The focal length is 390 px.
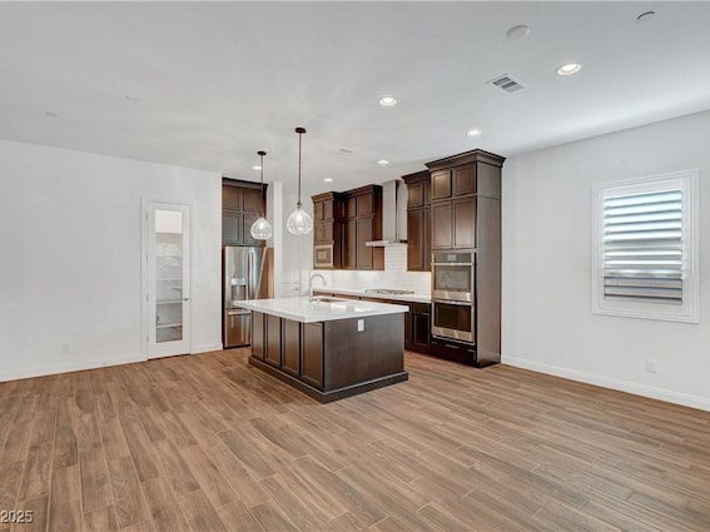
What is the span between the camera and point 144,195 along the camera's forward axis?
225 inches

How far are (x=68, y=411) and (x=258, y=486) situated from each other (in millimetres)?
2518

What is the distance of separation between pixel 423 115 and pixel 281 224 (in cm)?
384

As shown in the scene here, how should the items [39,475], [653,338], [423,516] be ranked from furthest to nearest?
[653,338] → [39,475] → [423,516]

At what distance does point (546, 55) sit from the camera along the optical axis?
108 inches

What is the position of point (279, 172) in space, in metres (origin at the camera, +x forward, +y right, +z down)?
(6.38, -1.23, -1.54)

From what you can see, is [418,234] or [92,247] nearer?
[92,247]

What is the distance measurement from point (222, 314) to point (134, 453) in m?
3.66

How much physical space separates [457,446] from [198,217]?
511 centimetres

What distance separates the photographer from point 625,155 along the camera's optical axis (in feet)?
13.9

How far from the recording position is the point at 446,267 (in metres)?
5.59

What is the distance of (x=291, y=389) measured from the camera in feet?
14.4

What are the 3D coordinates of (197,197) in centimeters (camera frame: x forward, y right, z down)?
(621, -251, -110)

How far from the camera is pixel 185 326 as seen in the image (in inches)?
241

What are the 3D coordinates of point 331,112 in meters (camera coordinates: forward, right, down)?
(3.81, -0.23, -1.52)

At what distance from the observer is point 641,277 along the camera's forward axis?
4.09 m

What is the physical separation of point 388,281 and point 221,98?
15.6 feet

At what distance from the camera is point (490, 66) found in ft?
9.60

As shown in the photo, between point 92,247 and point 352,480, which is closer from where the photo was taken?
point 352,480

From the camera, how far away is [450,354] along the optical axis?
555 cm

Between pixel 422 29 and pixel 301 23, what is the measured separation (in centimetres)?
77

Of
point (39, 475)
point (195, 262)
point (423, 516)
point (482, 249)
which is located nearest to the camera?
point (423, 516)

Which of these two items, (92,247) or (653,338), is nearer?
(653,338)
